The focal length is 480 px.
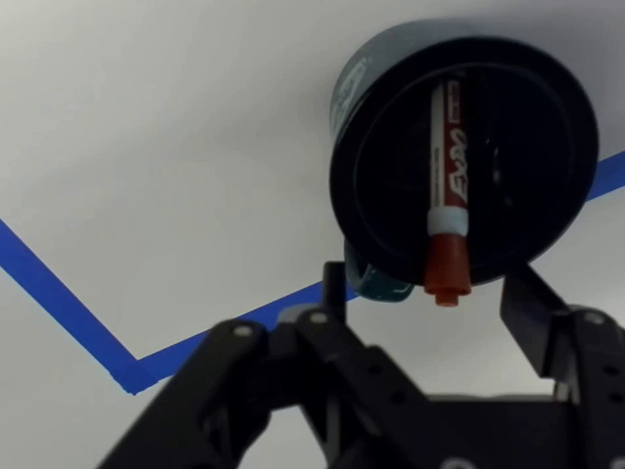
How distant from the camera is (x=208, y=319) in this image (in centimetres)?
33.1

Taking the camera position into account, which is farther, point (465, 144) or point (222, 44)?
point (222, 44)

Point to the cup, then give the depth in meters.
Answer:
(346, 162), 0.177 meters

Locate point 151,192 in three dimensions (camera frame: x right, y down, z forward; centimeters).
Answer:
(-9.3, -2.4, 28.1)

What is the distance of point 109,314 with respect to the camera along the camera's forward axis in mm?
326

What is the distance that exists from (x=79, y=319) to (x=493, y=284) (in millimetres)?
282

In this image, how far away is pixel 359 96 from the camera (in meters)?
0.171

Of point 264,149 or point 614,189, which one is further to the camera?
point 614,189

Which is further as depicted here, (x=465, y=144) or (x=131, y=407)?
(x=131, y=407)

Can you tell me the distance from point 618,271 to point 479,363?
0.394 ft

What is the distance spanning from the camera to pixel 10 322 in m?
0.327

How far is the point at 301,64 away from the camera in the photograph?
24.8 centimetres

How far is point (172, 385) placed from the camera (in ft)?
0.322

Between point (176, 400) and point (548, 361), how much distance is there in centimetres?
10.0

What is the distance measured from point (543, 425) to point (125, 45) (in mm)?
242

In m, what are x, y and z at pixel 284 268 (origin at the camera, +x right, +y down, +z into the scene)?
(-0.018, 0.022, 0.312)

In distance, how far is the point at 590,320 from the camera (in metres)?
0.119

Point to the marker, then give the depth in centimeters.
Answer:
(450, 189), 19.9 centimeters

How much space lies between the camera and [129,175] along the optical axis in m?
0.276
